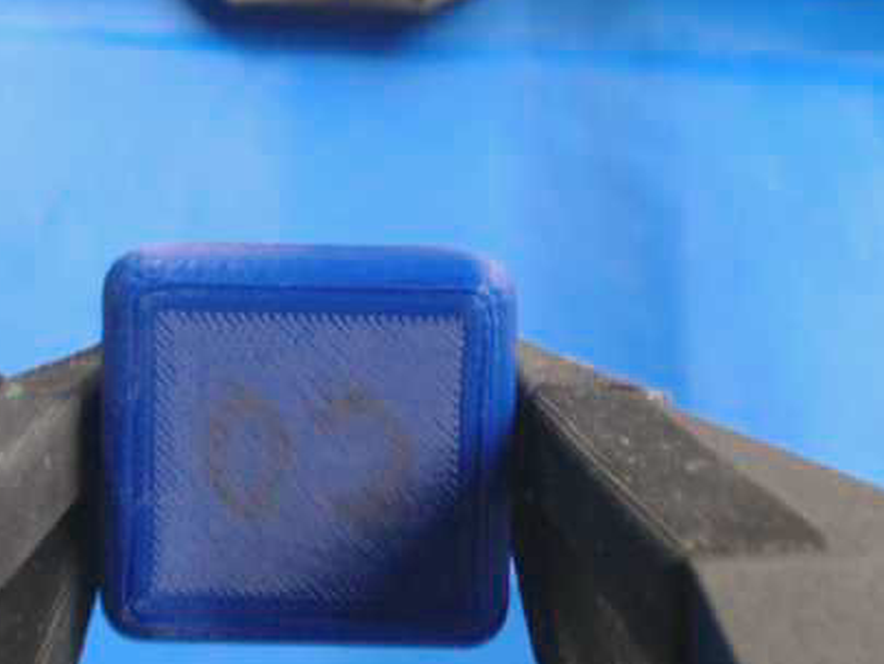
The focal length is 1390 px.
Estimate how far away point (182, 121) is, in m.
0.583
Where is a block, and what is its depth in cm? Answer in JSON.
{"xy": [308, 444], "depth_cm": 14.1}
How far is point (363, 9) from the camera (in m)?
0.606
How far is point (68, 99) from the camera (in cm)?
58.9
